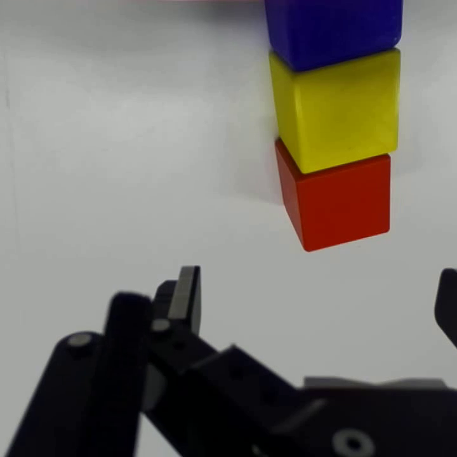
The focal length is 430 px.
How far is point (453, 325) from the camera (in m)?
0.151
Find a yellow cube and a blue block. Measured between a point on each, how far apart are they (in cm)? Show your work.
Yellow cube: at (338, 99), depth ≈ 19.8 cm
Blue block: at (327, 32), depth ≈ 18.1 cm
Offset across the image ≈ 2.4 cm
Depth offset = 19.8 − 18.1 = 1.7 cm
Distance = √(offset across the image² + depth offset²) = √(2.4² + 1.7²) = 2.9 cm
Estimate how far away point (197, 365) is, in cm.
9.3
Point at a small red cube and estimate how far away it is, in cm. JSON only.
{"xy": [336, 197], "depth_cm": 22.8}
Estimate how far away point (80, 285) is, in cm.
29.8
